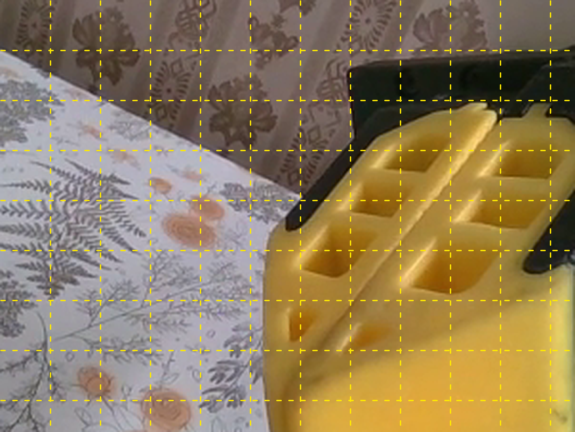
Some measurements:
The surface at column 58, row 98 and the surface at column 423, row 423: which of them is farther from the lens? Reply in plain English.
The surface at column 58, row 98, by depth.
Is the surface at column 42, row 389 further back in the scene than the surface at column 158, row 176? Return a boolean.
False
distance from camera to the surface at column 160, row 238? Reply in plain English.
Depth: 509 mm.
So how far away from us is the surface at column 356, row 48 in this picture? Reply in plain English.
Roughly 653 mm from the viewpoint.
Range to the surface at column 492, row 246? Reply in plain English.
I'd say 98 mm.
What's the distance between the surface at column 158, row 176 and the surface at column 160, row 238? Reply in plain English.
Just about 85 mm.
